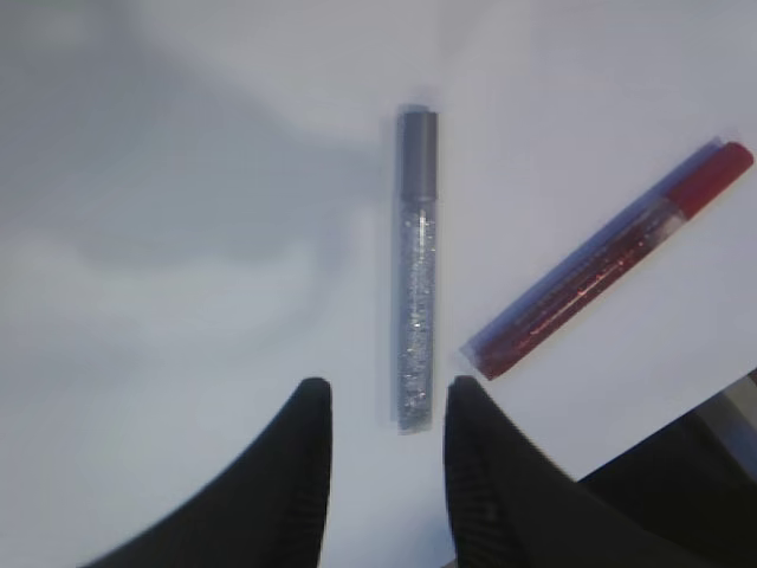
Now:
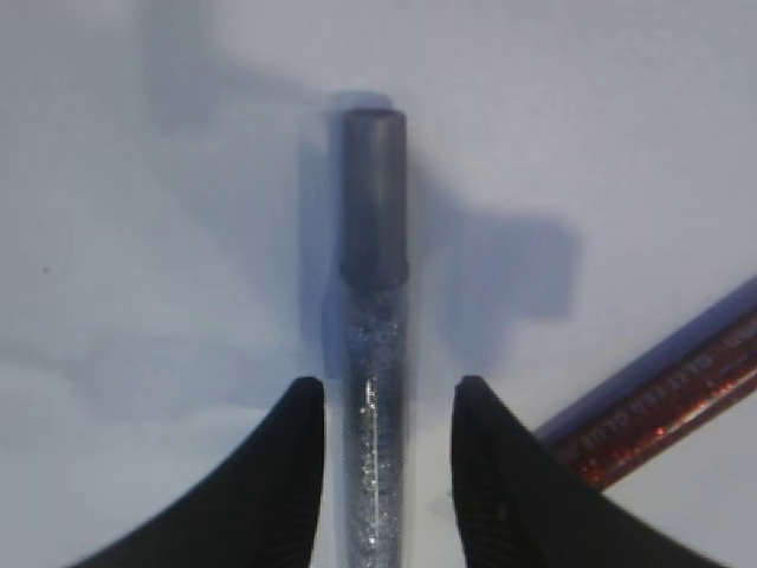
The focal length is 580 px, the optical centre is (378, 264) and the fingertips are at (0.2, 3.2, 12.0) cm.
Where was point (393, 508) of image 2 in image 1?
[429, 342]
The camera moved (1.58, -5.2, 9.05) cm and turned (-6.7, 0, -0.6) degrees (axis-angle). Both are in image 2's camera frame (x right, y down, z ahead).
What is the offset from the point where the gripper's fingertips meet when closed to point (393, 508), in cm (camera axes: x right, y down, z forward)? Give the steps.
Same point in image 1: (429, 342)
Lens distortion: small
With the camera's turn undone = (429, 342) rotated by (6.7, 0, 0.6) degrees = (428, 274)
Shift in y = 274 - 508 = -234 px
Pixels from centre = 274 - 264 = 10 px
Depth = (focal length × move down - pixels from centre × move ahead) / shift = (580 × (-5.2) - 10 × 9.05) / (-234) = (-3016 - 90.5) / (-234) = -3106.5 / (-234) = 13.3 cm
Right of the camera = (x - centre x) × depth / focal length = (393 - 378) × 13.3 / 580 = 0.3 cm
Down from the camera = (y - centre y) × depth / focal length = (508 - 264) × 13.3 / 580 = 5.6 cm
From the fingertips = (right, down, depth) - fingertips = (0.3, 5.6, 13.3) - (0.2, 3.2, 12.0) = (0.1, 2.4, 1.3) cm
Would closing now pinch that exact spot? no
